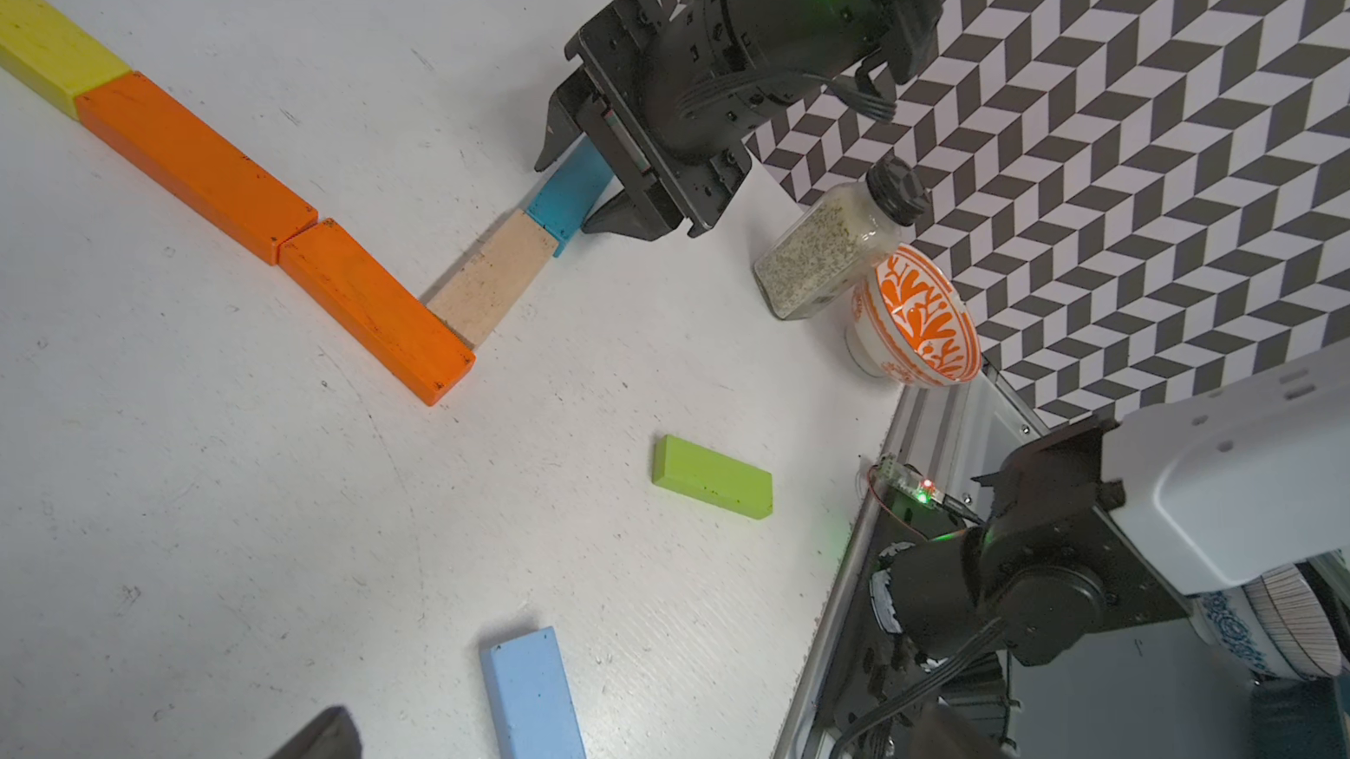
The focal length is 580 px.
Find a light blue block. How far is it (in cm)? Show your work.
Location: (541, 747)
Edge pixels: (496, 735), (576, 716)
Size in the image = √((576 − 496)² + (735 − 716)²) = 82 px
Actual size ≈ 3.1 cm
Distance from the camera = focal length × actual size / size in the image = 580 × 3.1 / 82 = 21.9 cm
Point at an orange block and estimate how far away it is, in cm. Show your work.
Location: (125, 110)
Edge pixels: (172, 192), (217, 132)
Size in the image = √((217 − 172)² + (192 − 132)²) = 75 px
Actual size ≈ 3.0 cm
Distance from the camera = focal length × actual size / size in the image = 580 × 3.0 / 75 = 23.2 cm
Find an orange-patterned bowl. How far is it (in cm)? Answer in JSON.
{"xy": [935, 330], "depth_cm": 45.8}
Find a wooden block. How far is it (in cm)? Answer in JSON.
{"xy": [16, 27], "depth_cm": 22.7}
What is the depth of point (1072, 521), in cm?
23.4
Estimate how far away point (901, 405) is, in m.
0.463
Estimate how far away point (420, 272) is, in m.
0.294
